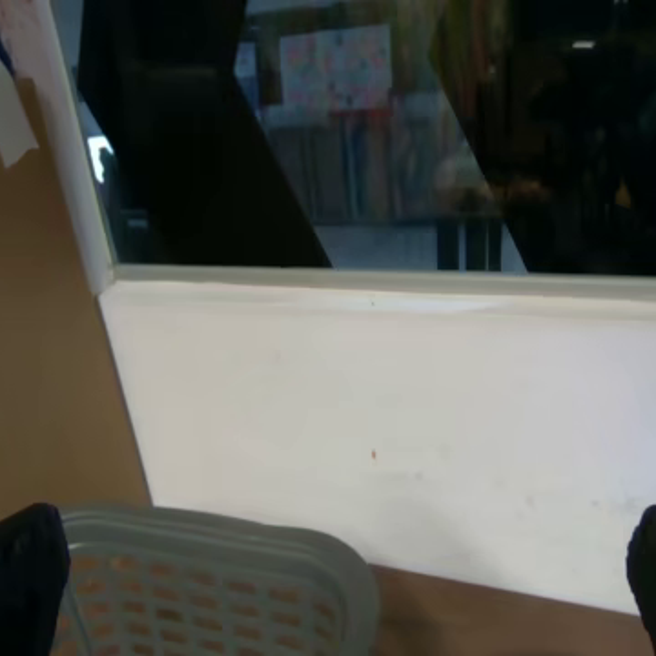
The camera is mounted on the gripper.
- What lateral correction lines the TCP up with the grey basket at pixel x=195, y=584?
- Left: 11.2 centimeters
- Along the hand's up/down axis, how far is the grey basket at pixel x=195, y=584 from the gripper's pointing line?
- Down: 29.9 centimeters
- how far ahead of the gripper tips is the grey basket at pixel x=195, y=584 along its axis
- 24.6 centimeters
